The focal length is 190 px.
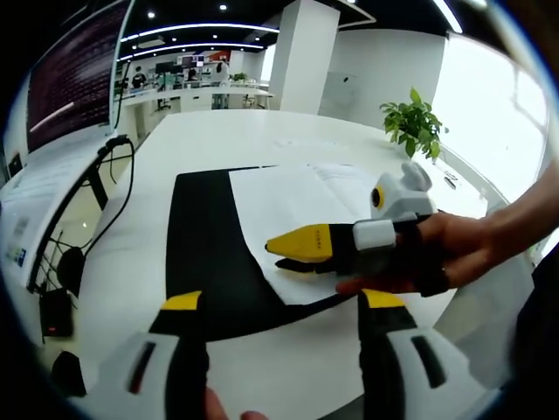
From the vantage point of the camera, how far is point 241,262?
0.218 meters

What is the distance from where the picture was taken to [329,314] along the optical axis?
18.1cm

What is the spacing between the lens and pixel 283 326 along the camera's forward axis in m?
0.165

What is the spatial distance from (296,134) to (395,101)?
8.078 ft

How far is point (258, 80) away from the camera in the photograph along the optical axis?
5543 mm

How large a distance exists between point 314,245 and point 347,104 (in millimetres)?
3478

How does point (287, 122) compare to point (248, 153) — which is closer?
point (248, 153)

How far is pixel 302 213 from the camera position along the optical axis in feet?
0.989

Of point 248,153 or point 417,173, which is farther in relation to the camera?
point 248,153

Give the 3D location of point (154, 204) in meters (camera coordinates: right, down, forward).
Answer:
(-0.222, -0.011, 0.266)

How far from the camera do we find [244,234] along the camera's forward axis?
25.1 centimetres

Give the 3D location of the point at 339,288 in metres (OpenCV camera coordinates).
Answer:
(0.059, 0.079, 0.169)

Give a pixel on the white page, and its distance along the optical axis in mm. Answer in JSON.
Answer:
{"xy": [288, 200], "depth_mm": 322}

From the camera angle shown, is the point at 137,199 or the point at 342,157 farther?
the point at 342,157

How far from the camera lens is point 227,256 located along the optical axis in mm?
220

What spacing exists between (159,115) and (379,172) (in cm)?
485.0

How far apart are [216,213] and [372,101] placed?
3.126m

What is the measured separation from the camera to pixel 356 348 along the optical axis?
148mm
